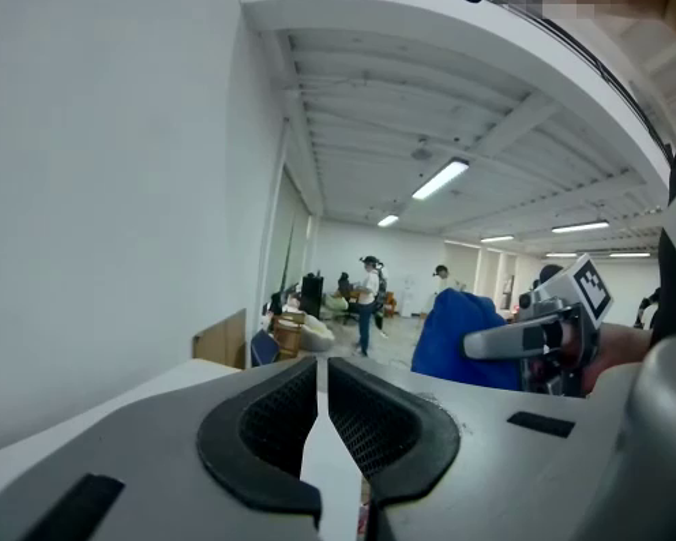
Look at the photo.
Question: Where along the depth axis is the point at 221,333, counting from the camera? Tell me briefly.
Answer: Depth: 1.09 metres.

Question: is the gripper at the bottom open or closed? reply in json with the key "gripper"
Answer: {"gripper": "open"}

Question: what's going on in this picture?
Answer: it's a view past dark gripper fingers into a big white room, with another gripper device next to something blue on the right and people standing in the background.

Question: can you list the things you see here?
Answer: there's a blue cloth-like item, a hand-held gripper with a black and white marker, a few people, a cardboard-coloured panel, some furniture and ceiling lights.

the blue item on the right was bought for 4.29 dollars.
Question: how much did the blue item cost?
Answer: 4.29 dollars

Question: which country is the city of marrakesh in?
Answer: marrakesh is in morocco.

